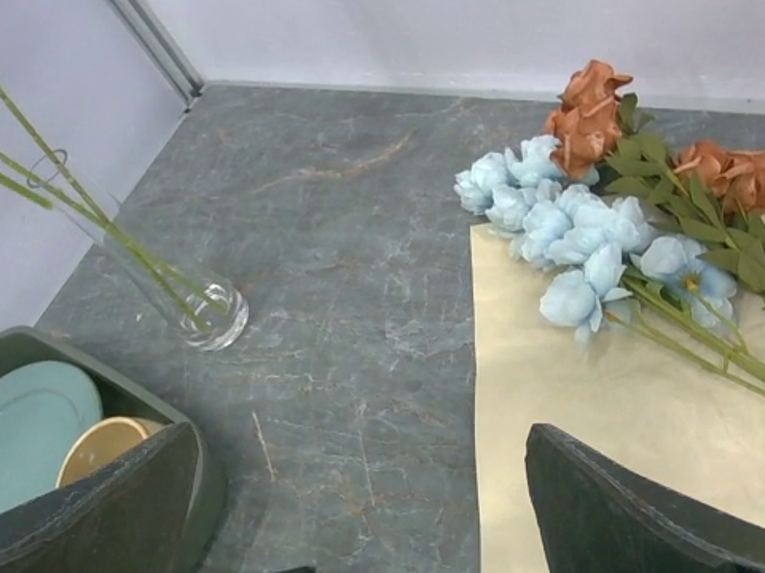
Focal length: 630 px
(1) Would rotating the camera to the left push the orange-tan paper at pixel (702, 436) further from the centre of view?
Solution: Yes
(2) Because of the vase, which side of the frame is the safe lane, right or left?
Solution: Right
(3) If the orange-tan paper at pixel (702, 436) were shoved to the left across the picture, would it head toward the edge or the middle?
Solution: The middle
(4) If the two objects switched spots, which would shift left in the camera's view, the light blue bloom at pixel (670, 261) or the vase?
Solution: The light blue bloom
